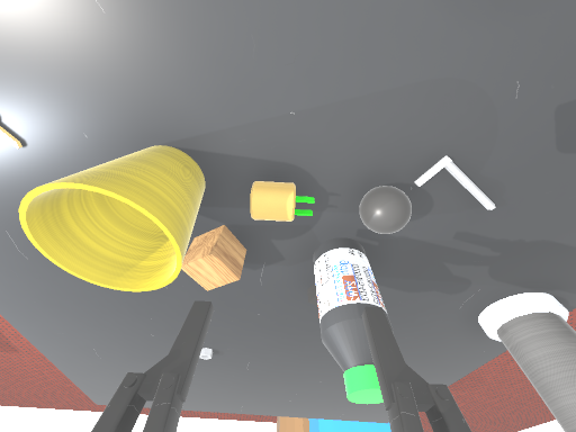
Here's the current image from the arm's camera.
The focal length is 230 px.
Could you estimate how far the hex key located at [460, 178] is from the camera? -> Around 19 cm.
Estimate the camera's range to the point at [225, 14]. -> Around 13 cm.
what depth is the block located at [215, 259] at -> Around 20 cm.
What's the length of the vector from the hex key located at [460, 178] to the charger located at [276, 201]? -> Around 15 cm.
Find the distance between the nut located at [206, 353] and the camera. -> Around 38 cm.
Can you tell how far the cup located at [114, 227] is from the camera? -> Around 17 cm.
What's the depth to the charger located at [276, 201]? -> Around 17 cm.
